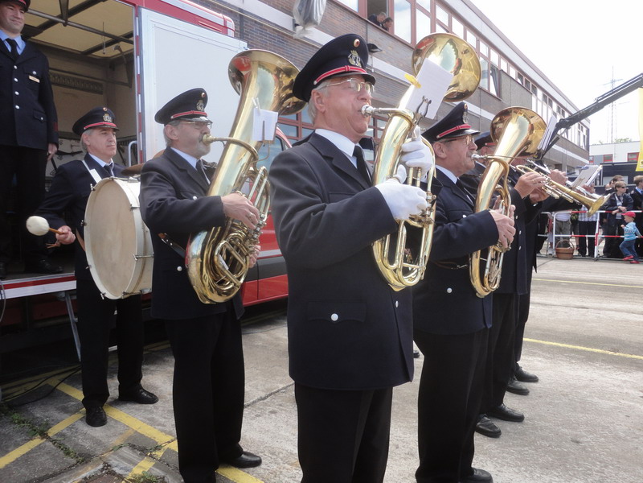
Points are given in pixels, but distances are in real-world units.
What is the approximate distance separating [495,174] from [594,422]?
6.53 feet

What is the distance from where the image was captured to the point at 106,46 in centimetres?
643

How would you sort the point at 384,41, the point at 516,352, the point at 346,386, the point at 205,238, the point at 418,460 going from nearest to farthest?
the point at 346,386 < the point at 205,238 < the point at 418,460 < the point at 516,352 < the point at 384,41

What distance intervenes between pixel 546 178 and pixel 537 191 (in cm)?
27

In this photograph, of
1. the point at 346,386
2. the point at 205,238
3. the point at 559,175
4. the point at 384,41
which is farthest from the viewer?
the point at 384,41

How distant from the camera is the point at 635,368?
430cm

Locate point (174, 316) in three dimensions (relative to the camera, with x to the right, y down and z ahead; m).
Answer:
(-0.74, 0.38, 2.37)

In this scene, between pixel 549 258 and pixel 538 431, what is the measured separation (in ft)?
35.3

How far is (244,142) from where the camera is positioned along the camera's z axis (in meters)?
2.37

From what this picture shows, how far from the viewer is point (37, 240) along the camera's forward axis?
3689mm

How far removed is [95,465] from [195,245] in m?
1.48

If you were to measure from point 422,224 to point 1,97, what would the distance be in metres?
3.40

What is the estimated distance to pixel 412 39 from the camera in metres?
15.4

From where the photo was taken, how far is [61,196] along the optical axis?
3.27 m

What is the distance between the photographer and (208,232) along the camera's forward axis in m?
2.28

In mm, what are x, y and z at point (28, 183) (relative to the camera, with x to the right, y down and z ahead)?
(-2283, -454, 3678)

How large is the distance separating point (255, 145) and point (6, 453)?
2.36m

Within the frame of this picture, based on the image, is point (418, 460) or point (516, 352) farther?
point (516, 352)

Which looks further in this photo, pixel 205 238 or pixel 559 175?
pixel 559 175

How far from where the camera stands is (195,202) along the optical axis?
2.19m

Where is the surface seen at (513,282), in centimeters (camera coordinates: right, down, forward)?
(129, 27, 317)

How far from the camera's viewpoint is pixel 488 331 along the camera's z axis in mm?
2529

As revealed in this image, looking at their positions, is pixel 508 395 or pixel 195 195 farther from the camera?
pixel 508 395
